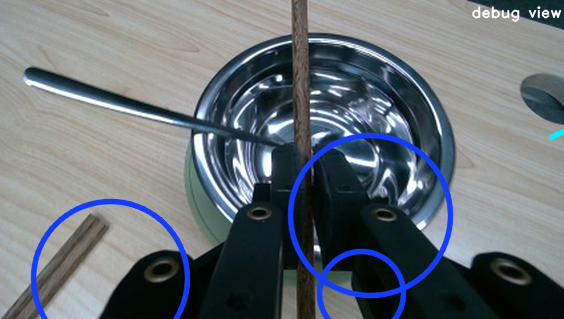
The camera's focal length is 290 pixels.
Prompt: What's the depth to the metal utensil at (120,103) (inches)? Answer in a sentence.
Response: In this image, the depth of the metal utensil at (120,103) is roughly 5 in.

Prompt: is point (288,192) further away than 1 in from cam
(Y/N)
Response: Y.

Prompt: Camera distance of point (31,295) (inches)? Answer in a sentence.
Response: The estimated depth of point (31,295) from the camera is 6 in.

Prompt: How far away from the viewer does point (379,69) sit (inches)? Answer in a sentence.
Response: The camera is separated from point (379,69) by 7 in.

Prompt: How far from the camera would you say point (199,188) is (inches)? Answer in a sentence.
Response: Point (199,188) appears at a camera distance of 7 in.

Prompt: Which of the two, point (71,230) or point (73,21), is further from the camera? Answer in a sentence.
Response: When point (71,230) and point (73,21) are compared by camera distance, the farther is point (73,21).

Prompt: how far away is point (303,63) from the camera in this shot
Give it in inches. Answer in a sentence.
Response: The scene depth at point (303,63) is 5 in.

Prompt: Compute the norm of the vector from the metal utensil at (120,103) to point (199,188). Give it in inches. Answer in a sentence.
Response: distance from the metal utensil at (120,103) to point (199,188) is roughly 3 in

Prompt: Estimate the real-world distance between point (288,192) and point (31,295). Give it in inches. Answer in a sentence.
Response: The direct distance between point (288,192) and point (31,295) works out to 7 in.

